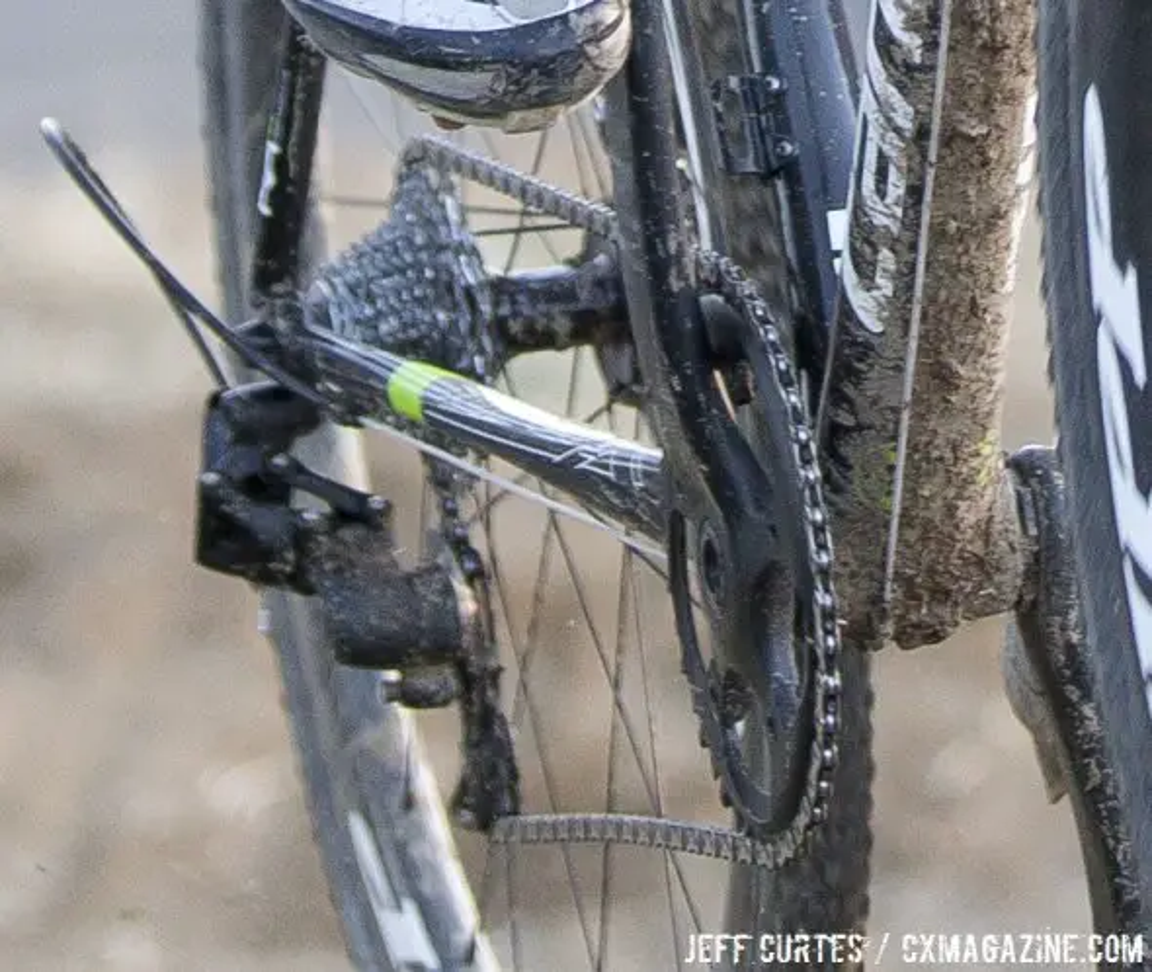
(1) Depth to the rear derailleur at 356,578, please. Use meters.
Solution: Estimated at 1.029 meters.
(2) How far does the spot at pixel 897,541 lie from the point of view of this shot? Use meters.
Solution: 0.879 meters, roughly.
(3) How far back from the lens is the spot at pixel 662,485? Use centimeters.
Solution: Around 91.9 centimeters.
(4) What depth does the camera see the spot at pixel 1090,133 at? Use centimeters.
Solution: About 69.6 centimeters from the camera.
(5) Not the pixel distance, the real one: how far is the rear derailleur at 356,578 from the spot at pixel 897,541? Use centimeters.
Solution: 21.2 centimeters or so.
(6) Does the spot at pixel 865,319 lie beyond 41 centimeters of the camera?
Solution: yep
